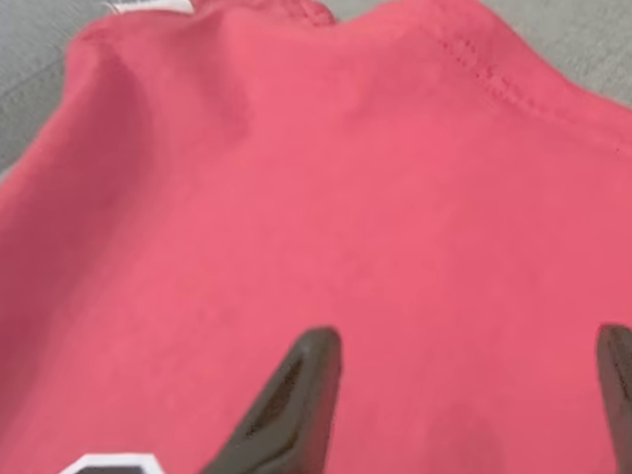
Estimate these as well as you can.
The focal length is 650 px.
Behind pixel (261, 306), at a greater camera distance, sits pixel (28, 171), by 3.2 centimetres.
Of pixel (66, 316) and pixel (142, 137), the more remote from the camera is pixel (142, 137).
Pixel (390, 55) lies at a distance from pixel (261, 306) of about 8.4 centimetres.
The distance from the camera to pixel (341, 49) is 20.2 centimetres.
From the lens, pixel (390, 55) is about 19.3 centimetres away.
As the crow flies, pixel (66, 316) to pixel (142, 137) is 6.1 centimetres.
